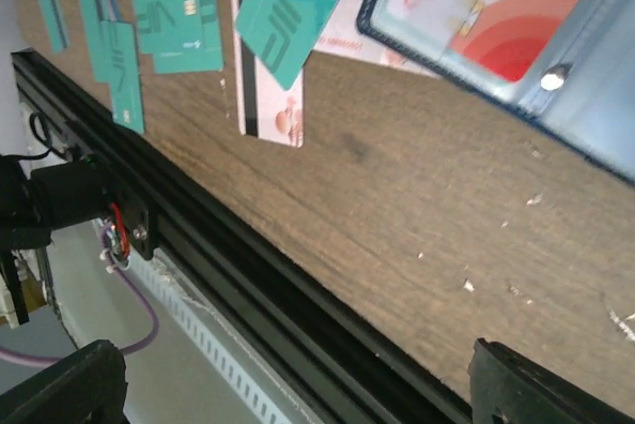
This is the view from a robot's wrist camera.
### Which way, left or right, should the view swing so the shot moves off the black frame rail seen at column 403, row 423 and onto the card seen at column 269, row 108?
Left

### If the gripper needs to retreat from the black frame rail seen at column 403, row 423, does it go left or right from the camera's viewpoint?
Left

